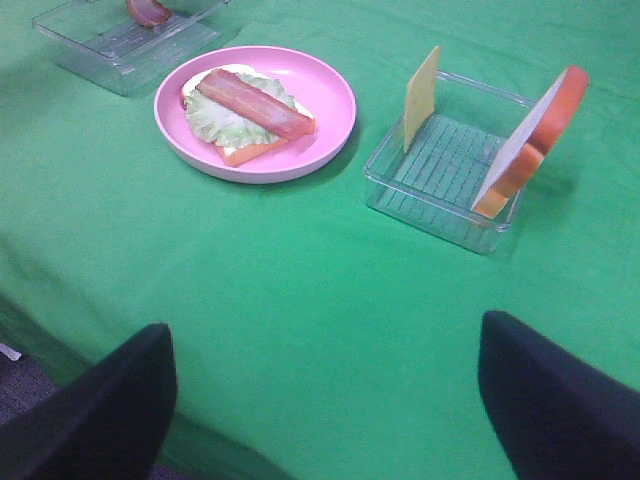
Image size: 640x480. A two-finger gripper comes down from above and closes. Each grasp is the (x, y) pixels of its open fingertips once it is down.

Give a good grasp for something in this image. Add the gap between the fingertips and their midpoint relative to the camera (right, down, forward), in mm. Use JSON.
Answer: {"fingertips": [[519, 123], [576, 141]], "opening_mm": 45, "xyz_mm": [183, -72, 404]}

